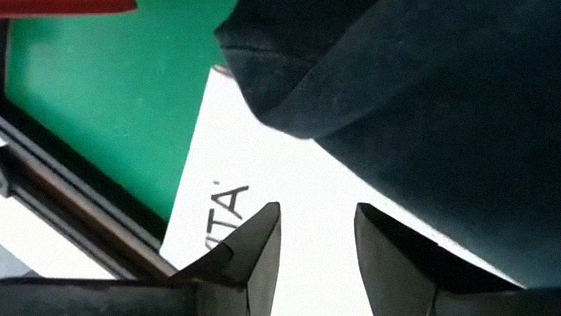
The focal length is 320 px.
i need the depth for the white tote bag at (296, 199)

172 mm

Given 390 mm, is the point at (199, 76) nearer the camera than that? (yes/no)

Yes

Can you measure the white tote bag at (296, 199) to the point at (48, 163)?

199 mm

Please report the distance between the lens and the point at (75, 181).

238 mm

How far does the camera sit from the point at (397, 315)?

69 mm

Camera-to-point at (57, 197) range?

264 mm

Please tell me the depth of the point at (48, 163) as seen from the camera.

242 mm

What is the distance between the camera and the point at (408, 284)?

64 mm

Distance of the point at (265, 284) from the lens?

78 mm

